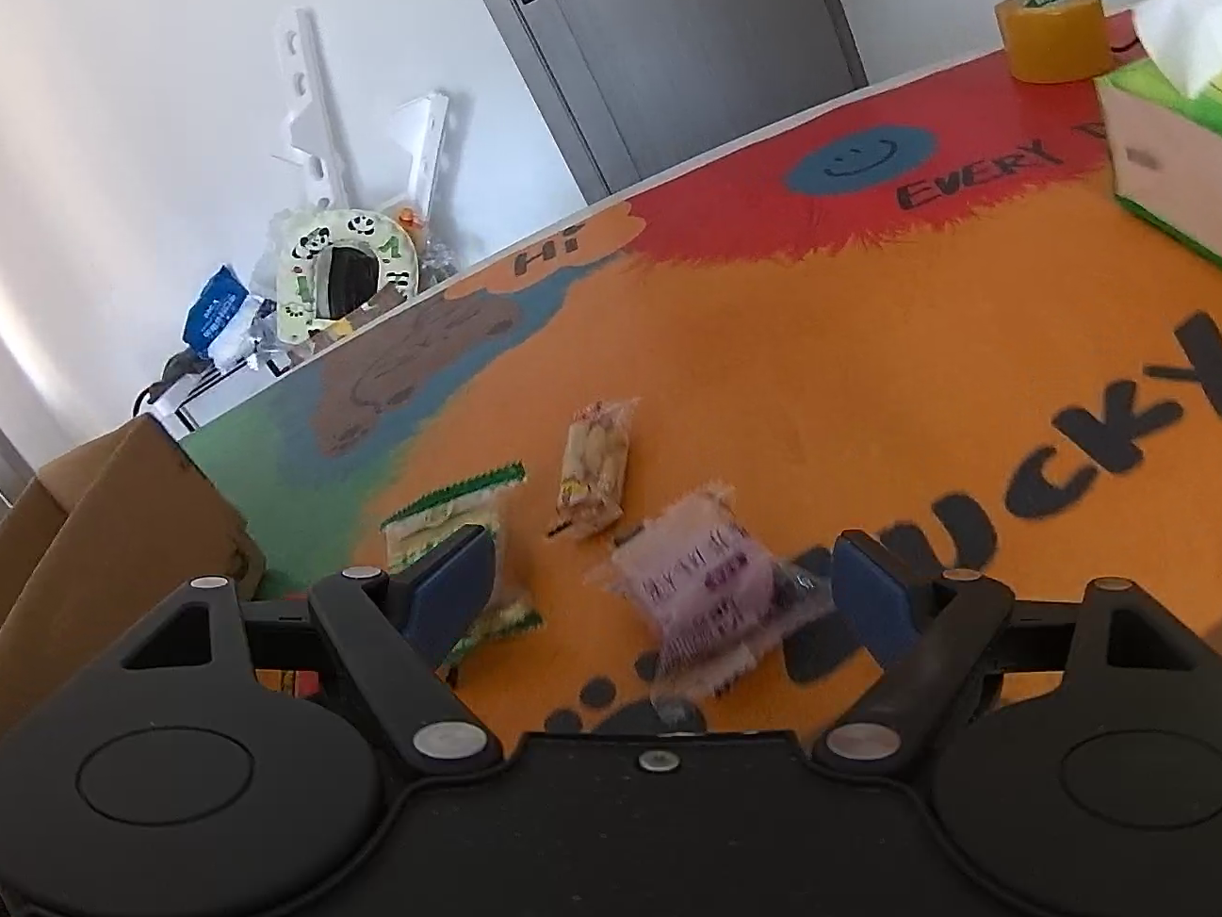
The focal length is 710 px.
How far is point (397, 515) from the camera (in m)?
0.26
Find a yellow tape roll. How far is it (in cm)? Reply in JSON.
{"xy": [1054, 35], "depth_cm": 36.1}
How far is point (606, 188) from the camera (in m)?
1.91
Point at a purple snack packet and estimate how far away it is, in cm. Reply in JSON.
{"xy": [709, 586], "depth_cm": 16.9}
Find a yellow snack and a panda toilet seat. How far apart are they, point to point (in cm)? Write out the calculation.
Yellow snack: at (593, 466), depth ≈ 24.0 cm
Panda toilet seat: at (327, 286), depth ≈ 160.5 cm
Difference in the image plane ≈ 83.7 cm
Depth difference = 160.5 - 24.0 = 136.5 cm
Straight-line distance = sqrt(difference in the image plane^2 + depth difference^2) = sqrt(83.7^2 + 136.5^2) = 160.1 cm
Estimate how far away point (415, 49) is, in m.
1.63
